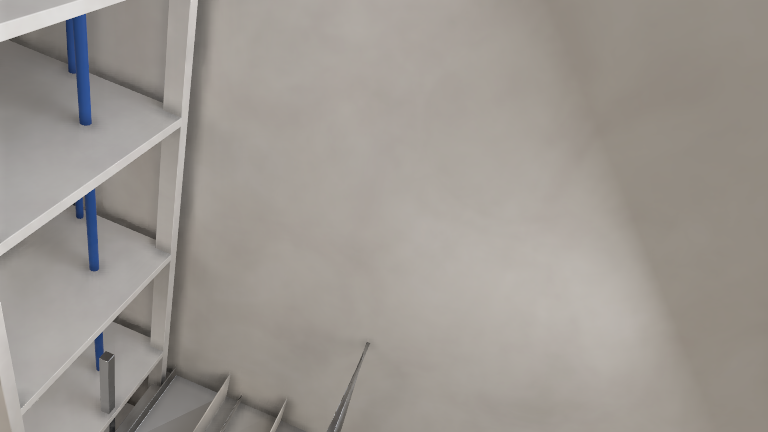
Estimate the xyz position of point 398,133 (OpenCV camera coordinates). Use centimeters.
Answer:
(3.3, -18.7, 124.7)

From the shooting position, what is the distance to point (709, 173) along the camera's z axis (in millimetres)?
1115

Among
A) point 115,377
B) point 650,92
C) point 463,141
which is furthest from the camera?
point 115,377

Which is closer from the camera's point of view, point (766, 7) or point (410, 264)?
point (766, 7)

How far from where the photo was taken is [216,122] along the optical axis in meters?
1.359

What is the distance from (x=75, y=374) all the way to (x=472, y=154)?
1.377 metres

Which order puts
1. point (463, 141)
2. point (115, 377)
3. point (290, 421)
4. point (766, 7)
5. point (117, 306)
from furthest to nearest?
point (290, 421)
point (115, 377)
point (117, 306)
point (463, 141)
point (766, 7)

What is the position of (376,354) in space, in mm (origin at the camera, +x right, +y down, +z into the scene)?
(-23, 419, 1661)

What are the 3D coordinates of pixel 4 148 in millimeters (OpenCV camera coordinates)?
(-723, -129, 1045)

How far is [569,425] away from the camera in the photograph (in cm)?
161.0

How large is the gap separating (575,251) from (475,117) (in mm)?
406

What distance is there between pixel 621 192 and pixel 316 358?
1.045 metres

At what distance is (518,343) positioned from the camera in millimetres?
1491

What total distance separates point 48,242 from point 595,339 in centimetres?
146.6

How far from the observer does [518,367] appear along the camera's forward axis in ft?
5.048

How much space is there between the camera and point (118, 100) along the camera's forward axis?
4.193 ft

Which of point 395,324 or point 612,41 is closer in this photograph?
point 612,41

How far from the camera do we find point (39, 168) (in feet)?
3.382

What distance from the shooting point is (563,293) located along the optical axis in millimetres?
1365

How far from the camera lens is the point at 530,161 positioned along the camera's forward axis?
1201 millimetres

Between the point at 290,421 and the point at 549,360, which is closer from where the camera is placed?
the point at 549,360

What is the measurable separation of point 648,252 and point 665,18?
1.695 feet

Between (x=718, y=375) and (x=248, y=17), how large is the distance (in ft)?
4.651
